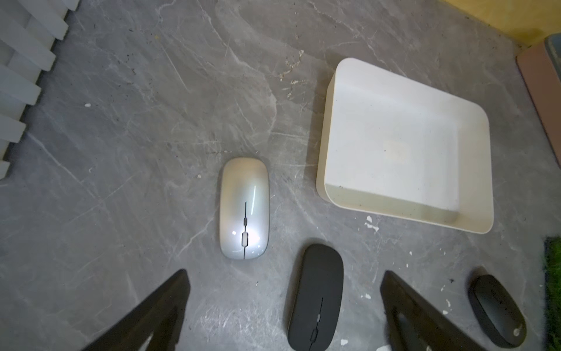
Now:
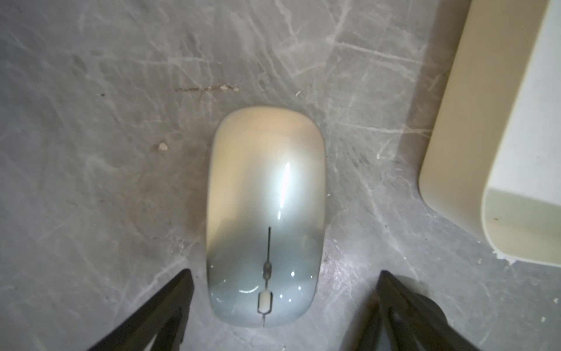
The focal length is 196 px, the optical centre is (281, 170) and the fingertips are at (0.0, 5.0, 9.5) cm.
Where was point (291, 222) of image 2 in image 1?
[255, 204]
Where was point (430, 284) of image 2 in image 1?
[334, 242]
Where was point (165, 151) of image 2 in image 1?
[200, 178]
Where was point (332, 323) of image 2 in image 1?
[282, 267]
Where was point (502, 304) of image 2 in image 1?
[379, 255]
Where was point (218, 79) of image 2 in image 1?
[223, 148]
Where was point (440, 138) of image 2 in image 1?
[318, 166]
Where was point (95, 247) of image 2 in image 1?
[164, 223]
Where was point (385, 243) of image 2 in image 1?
[305, 219]
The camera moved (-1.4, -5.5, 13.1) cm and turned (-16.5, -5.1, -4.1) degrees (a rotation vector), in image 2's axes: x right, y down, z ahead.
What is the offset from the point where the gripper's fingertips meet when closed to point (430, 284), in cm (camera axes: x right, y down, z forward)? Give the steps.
Same point in image 1: (334, 242)
Lens distortion: small
Without the rotation = (334, 242) rotated by (16.5, 5.1, 4.1) degrees = (346, 188)
Shift in y = 188 - 284 = -96 px
Pixels from centre = 188 - 170 = 18 px
Depth = (focal length * move down - pixels from centre * move ahead) / shift = (196 * (-5.5) - 18 * 13.1) / (-96) = (-1078 - 235.8) / (-96) = -1313.8 / (-96) = 13.7 cm
Right of the camera: about 10.4 cm
Down from the camera: about 7.4 cm
Offset = (right, down, depth) - fingertips = (10.4, 7.4, 13.7) - (0.0, 5.0, 9.5) = (10.4, 2.4, 4.2) cm
Between the fingers? no
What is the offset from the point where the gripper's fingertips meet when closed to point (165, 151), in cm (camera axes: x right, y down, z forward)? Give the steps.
Same point in image 1: (200, 178)
Lens distortion: small
Without the rotation = (200, 178) rotated by (16.5, 5.1, 4.1) degrees = (219, 116)
Shift in x = 219 - 165 = 54 px
Pixels from centre = 219 - 281 = -62 px
Depth = (focal length * move right - pixels from centre * move ahead) / shift = (196 * (-1.4) - (-62) * 13.1) / 54 = (-274.4 - (-812.2)) / 54 = 537.8 / 54 = 10.0 cm
Right of the camera = (x - centre x) * depth / focal length = (165 - 281) * 10.0 / 196 = -5.9 cm
Down from the camera = (y - centre y) * depth / focal length = (151 - 170) * 10.0 / 196 = -1.0 cm
Offset = (right, down, depth) - fingertips = (-5.9, -1.0, 10.0) - (0.0, 5.0, 9.5) = (-5.9, -6.0, 0.5) cm
Between the fingers? no
